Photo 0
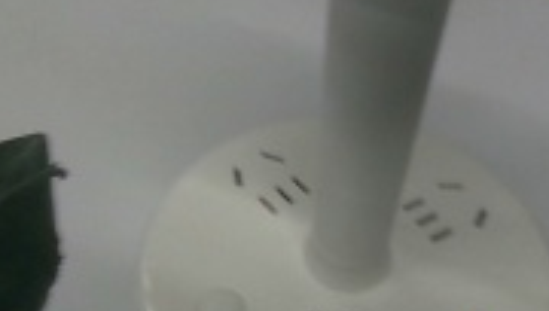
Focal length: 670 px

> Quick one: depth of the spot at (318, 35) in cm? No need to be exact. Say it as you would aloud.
thirty-one centimetres
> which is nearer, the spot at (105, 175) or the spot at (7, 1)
the spot at (105, 175)
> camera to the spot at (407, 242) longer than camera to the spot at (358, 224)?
yep
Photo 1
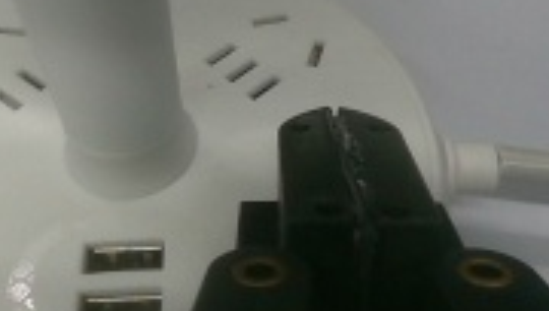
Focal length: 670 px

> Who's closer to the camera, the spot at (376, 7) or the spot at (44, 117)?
the spot at (44, 117)
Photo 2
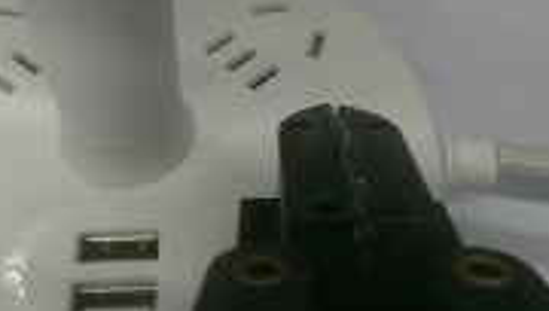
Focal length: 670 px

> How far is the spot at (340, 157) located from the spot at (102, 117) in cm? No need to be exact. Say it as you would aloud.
four centimetres
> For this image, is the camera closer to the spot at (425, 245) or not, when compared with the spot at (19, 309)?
yep
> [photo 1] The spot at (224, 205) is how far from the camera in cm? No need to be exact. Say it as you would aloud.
twelve centimetres
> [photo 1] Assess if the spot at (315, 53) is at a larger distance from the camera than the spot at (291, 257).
yep
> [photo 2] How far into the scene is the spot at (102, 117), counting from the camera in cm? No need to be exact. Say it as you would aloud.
eleven centimetres
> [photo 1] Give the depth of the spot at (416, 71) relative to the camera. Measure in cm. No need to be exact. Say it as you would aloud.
eighteen centimetres
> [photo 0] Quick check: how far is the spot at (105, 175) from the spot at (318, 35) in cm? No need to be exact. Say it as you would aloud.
twelve centimetres
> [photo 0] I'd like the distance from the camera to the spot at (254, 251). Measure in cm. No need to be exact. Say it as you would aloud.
nineteen centimetres
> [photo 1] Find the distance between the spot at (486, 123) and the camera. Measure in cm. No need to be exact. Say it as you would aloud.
seventeen centimetres
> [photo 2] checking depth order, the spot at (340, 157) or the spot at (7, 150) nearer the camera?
the spot at (340, 157)
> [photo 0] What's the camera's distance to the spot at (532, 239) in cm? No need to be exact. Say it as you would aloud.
nineteen centimetres
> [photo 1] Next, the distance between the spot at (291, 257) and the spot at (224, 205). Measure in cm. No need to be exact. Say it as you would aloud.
four centimetres
